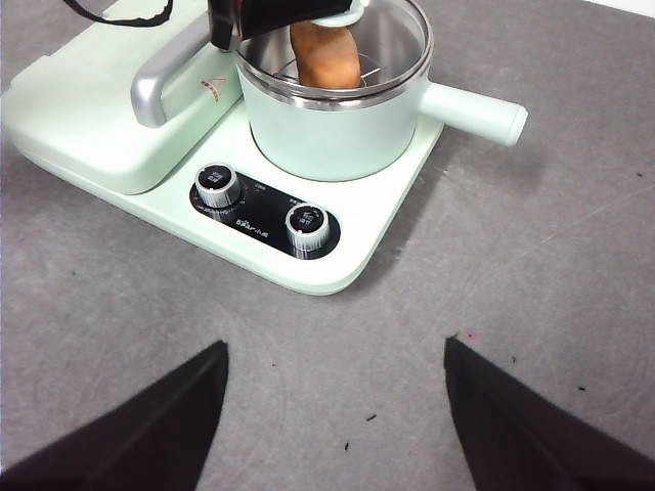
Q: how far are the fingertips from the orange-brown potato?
28.6 centimeters

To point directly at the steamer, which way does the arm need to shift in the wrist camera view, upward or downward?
up

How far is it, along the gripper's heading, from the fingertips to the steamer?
24.1 centimeters

